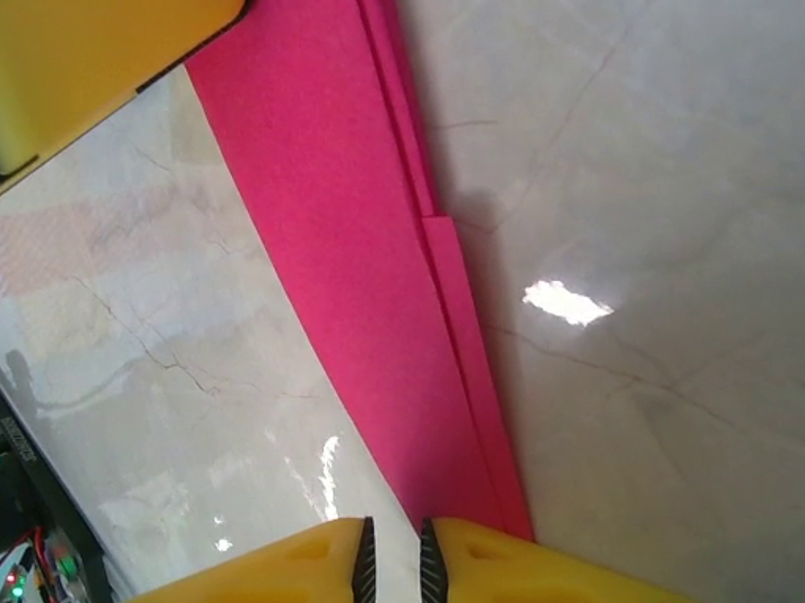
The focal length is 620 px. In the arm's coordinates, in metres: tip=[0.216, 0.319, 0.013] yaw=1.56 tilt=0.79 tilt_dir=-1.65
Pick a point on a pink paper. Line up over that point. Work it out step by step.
Pink paper: at (305, 87)
Spot straight below the gripper: (419, 534)
Offset right in the picture ≈ -0.018 m
Offset up in the picture ≈ 0.065 m
Picture right, in the arm's axes = (cos(yaw), sin(yaw)) = (cos(1.56), sin(1.56)) = (0.011, 1.000)
Picture up, in the arm's axes = (-sin(yaw), cos(yaw)) = (-1.000, 0.011)
Move = offset right × picture right + offset up × picture up = -0.018 × (0.011, 1.000) + 0.065 × (-1.000, 0.011) = (-0.065, -0.017) m
New position = tip + move = (0.216, 0.319) + (-0.065, -0.017) = (0.151, 0.302) m
Distance to move = √((-0.065)² + (-0.017)²) = 0.067 m
Already lined up (within 0.02 m)? 0.067 ≥ 0.02, so no
